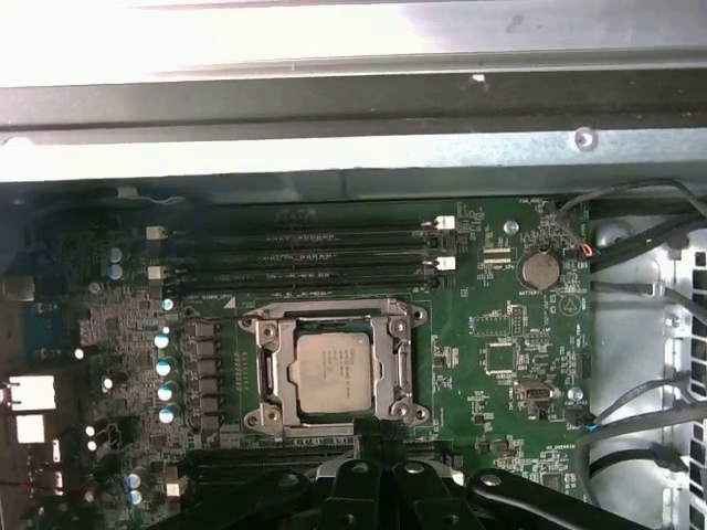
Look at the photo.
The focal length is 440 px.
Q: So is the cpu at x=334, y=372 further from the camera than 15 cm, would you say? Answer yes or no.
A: Yes.
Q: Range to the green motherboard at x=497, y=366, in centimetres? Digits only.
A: 24.7
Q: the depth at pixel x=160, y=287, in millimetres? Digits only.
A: 226
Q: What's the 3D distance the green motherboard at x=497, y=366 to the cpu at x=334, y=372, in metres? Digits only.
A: 0.093
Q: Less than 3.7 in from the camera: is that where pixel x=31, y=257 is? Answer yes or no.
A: No.
